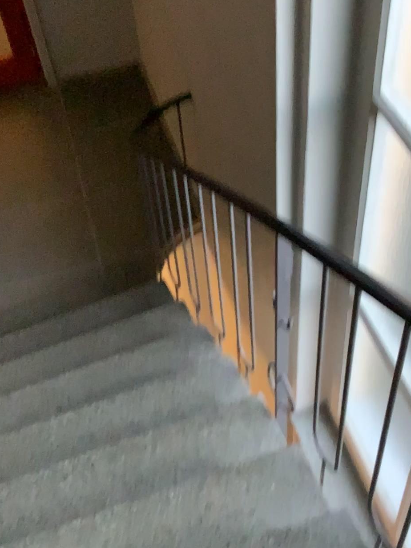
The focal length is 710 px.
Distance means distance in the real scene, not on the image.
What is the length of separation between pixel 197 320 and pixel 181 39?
149 cm

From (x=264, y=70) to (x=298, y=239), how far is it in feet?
1.95

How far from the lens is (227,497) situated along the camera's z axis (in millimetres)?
2133

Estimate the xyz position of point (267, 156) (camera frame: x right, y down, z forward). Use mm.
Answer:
(236, -442, 2719)

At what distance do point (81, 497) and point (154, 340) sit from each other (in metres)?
0.97

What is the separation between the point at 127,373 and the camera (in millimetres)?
2839

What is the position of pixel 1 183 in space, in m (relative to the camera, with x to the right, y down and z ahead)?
(-1.40, -0.62, 4.86)

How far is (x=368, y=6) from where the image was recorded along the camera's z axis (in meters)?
2.05

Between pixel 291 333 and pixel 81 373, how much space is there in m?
0.90

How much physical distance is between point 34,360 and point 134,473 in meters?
1.06

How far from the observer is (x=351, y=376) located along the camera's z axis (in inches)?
86.2

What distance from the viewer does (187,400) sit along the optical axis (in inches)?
104

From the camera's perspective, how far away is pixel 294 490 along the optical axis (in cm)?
206

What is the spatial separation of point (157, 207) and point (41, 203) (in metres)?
1.47

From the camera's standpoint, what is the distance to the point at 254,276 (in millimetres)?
3503

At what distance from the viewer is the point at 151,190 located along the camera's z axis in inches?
138

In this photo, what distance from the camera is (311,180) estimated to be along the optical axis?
2.47 meters

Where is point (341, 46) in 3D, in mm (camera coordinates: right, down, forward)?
(403, -674, 2159)
